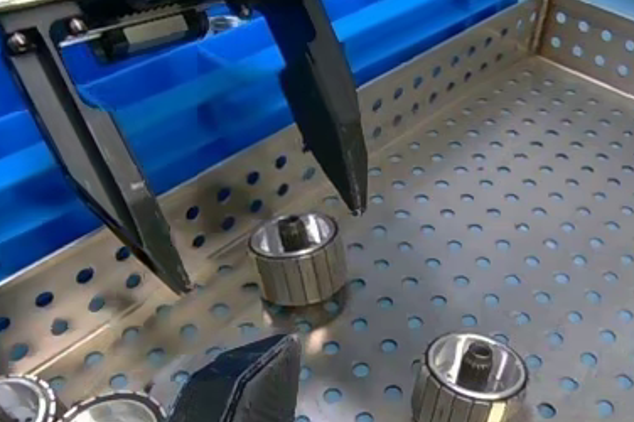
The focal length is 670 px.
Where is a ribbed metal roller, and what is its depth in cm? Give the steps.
Location: (299, 254)
Edges: (289, 214), (308, 305)
Size in pixels = sqrt((308 - 289)^2 + (305 - 214)^2) = 93 px
Real size ≈ 3.5 cm
Depth = focal length * real size / size in pixels = 670 * 3.5 / 93 = 25.2 cm
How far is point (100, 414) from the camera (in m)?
0.194
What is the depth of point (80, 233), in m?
0.239
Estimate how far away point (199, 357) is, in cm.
24.0
